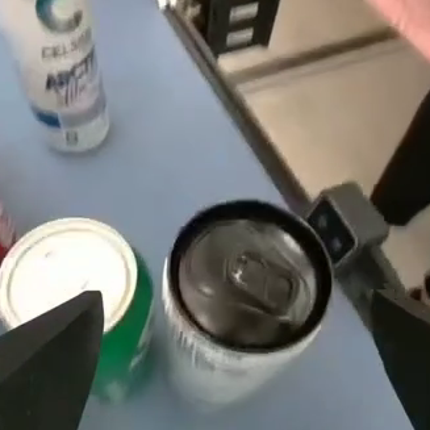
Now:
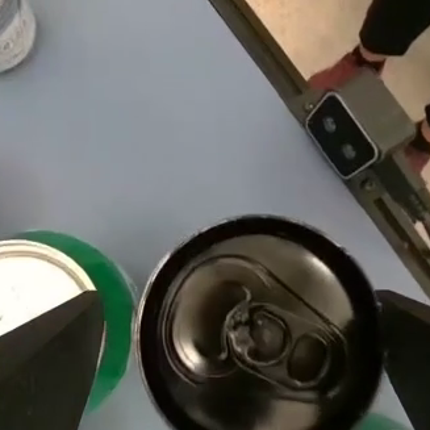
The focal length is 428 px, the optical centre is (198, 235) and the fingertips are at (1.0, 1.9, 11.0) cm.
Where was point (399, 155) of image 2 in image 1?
[375, 250]
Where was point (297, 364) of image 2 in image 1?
[274, 292]
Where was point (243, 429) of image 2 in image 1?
[231, 332]
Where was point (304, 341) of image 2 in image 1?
[280, 279]
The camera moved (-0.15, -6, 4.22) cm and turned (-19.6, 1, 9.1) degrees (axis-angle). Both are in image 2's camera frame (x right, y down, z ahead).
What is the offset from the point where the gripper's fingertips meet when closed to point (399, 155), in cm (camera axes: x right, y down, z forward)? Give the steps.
Match in image 1: (375, 250)
Lens distortion: small
Corrected for the turn = (375, 250) rotated by (19.6, -1, -9.1) degrees = (365, 70)
Shift in y = 70 − 155 = -85 px
Pixels from centre = 70 − 235 = -165 px
Depth = (focal length × move down − pixels from centre × move ahead) / shift = (428 × (-6) − (-165) × 4.22) / (-85) = (-2568 − (-696.3)) / (-85) = -1871.7 / (-85) = 22.0 cm
Right of the camera = (x − centre x) × depth / focal length = (399 − 198) × 22.0 / 428 = 10.3 cm
Down from the camera = (y − centre y) × depth / focal length = (155 − 235) × 22.0 / 428 = -4.1 cm
From the fingertips = (right, down, depth) − fingertips = (10.3, -4.1, 22.0) − (1.0, 1.9, 11.0) = (9.3, -6.0, 11.0) cm
Between the fingers? no
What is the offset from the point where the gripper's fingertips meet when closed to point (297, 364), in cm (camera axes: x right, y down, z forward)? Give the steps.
Match in image 1: (274, 292)
Lens distortion: small
Corrected for the turn = (274, 292) rotated by (19.6, -1, -9.1) degrees = (264, 132)
Shift in y = 132 − 364 = -232 px
Pixels from centre = 132 − 235 = -103 px
Depth = (focal length × move down − pixels from centre × move ahead) / shift = (428 × (-6) − (-103) × 4.22) / (-232) = (-2568 − (-434.66)) / (-232) = -2133.34 / (-232) = 9.2 cm
Right of the camera = (x − centre x) × depth / focal length = (297 − 198) × 9.2 / 428 = 2.1 cm
Down from the camera = (y − centre y) × depth / focal length = (364 − 235) × 9.2 / 428 = 2.8 cm
From the fingertips = (right, down, depth) − fingertips = (2.1, 2.8, 9.2) − (1.0, 1.9, 11.0) = (1.1, 0.9, -1.8) cm
Between the fingers? yes
